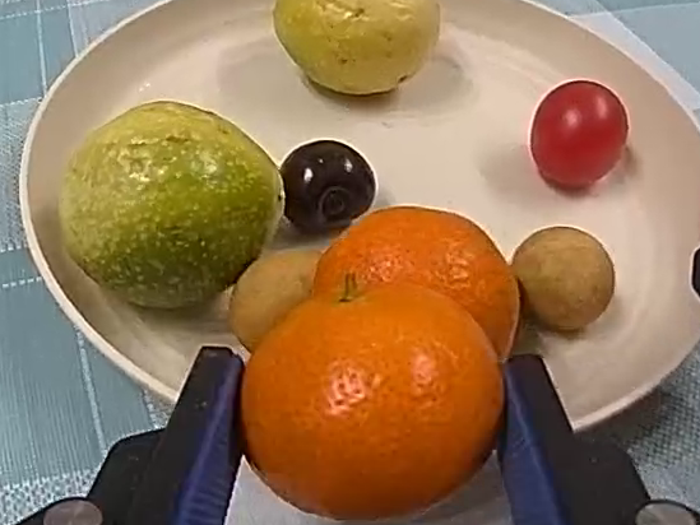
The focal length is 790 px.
Reading the picture like a line of English text, which of the orange at (372, 402) or the green fruit at (167, 200) would you reach last?
Answer: The orange.
If the camera fired its flash, would the orange at (372, 402) catch more of that light than the green fruit at (167, 200)?
Answer: Yes.
If a cover slid in from the right edge of the image, would the orange at (372, 402) be hidden before or after the green fruit at (167, 200)?
Answer: Before.
Relative to the green fruit at (167, 200), does the orange at (372, 402) belong to the background or the foreground of the shot?
Answer: The foreground.
